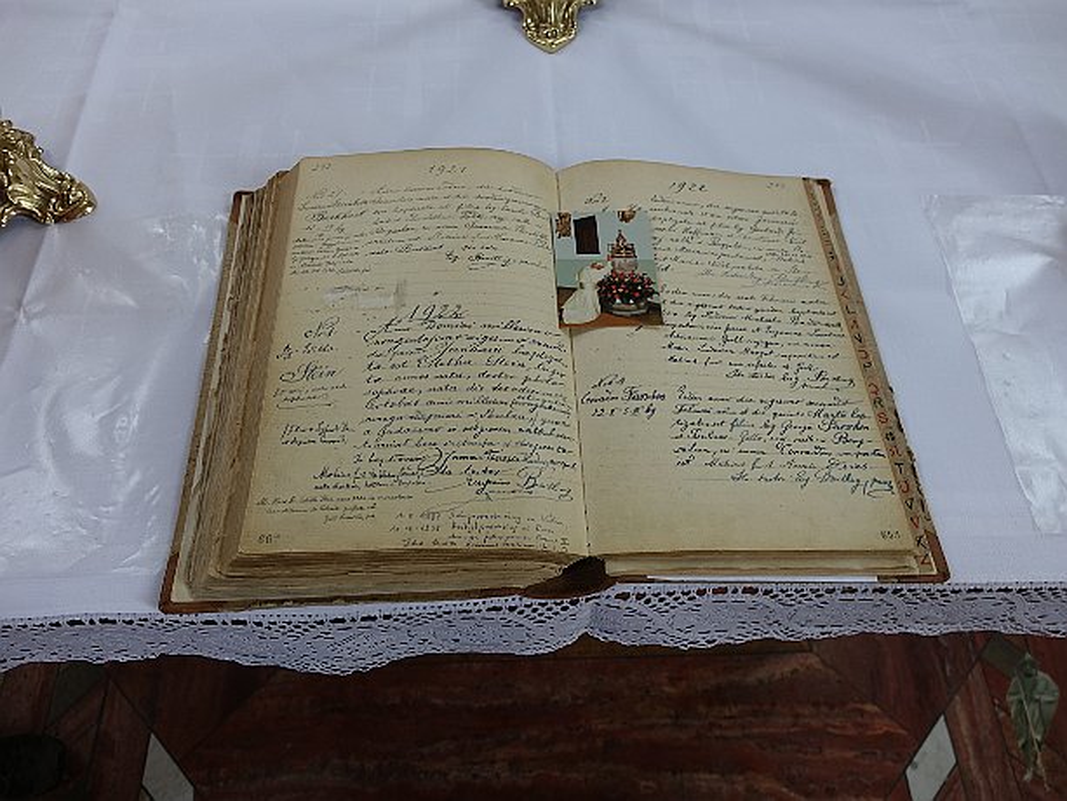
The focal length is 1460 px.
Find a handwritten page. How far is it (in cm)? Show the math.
Location: (418, 363)
Edges: (404, 547), (432, 150)
Size in the image = sqrt((432 - 404)^2 + (547 - 150)^2) = 398 px
Physical size ≈ 28.4 cm
Distance = focal length * physical size / size in the image = 1460 * 28.4 / 398 = 104.2 cm
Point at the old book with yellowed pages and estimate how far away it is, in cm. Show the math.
Location: (524, 408)
Edges: (204, 387), (886, 387)
Size in the image = 886 - 204 = 682 px
Physical size ≈ 48.6 cm
Distance = focal length * physical size / size in the image = 1460 * 48.6 / 682 = 104.0 cm
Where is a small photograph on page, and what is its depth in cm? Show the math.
Location: (606, 269)
Edges: (589, 211), (622, 324)
Size in the image = sqrt((622 - 589)^2 + (324 - 211)^2) = 118 px
Physical size ≈ 8.9 cm
Distance = focal length * physical size / size in the image = 1460 * 8.9 / 118 = 110.1 cm
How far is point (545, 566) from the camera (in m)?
0.982
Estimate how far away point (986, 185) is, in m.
1.222
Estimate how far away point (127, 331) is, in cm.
111.0
